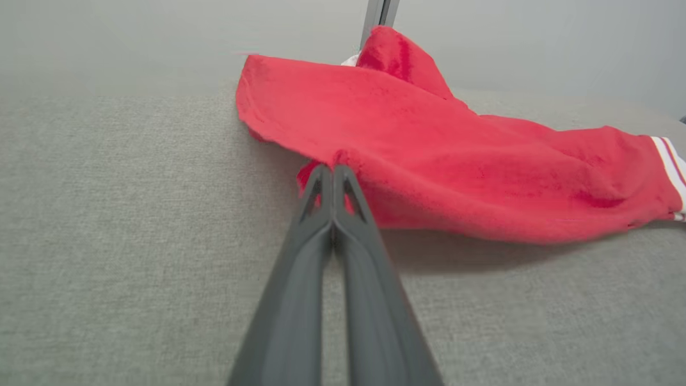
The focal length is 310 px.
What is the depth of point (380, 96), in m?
0.244
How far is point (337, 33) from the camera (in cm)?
62.0
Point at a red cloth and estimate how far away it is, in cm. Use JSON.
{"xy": [493, 177], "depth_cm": 19.6}
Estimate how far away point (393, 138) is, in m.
0.216
